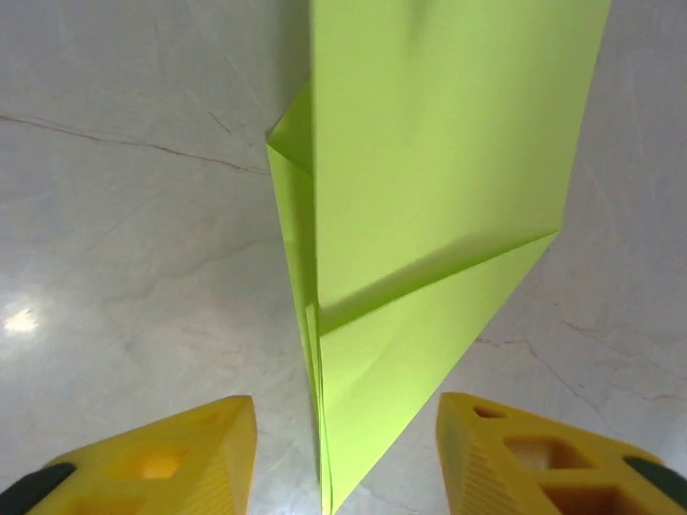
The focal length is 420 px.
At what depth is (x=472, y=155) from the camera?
0.12 metres

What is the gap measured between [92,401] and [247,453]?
58mm

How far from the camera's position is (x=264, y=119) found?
104mm

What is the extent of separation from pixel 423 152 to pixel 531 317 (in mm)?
81

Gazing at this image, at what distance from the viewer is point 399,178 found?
112 millimetres

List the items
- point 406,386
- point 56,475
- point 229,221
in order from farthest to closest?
point 406,386 > point 229,221 > point 56,475

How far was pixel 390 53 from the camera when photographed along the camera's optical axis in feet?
0.33

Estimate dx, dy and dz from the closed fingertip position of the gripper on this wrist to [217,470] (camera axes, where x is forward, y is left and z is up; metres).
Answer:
(-0.024, 0.022, 0.000)

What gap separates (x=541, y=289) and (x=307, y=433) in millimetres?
97

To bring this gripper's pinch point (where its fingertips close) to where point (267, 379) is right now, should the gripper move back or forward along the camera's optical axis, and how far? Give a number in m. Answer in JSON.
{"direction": "forward", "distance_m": 0.038}

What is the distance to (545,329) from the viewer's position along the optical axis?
15.9 cm

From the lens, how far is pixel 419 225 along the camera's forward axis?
120mm

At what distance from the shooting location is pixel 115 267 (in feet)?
0.35

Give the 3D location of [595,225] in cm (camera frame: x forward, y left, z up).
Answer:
(14.7, -9.0, 1.2)

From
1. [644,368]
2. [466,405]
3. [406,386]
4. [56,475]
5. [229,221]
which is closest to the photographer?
[56,475]

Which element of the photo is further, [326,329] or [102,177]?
[326,329]

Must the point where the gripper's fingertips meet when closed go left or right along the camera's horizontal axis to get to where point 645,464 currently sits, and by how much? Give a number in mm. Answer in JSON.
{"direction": "right", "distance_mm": 43}

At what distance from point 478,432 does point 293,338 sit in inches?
2.72

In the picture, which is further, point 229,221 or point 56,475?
point 229,221

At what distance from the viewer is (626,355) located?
17.9cm

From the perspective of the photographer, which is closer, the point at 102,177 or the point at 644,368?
the point at 102,177

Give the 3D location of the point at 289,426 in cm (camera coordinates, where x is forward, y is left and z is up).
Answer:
(14.0, 1.7, -5.6)

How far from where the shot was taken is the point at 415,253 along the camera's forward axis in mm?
122

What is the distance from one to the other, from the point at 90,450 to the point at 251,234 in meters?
0.06

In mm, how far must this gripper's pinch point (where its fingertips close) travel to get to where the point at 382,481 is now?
89

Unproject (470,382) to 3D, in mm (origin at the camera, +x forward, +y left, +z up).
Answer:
(157, -49, -46)

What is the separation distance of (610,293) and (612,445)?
116 millimetres
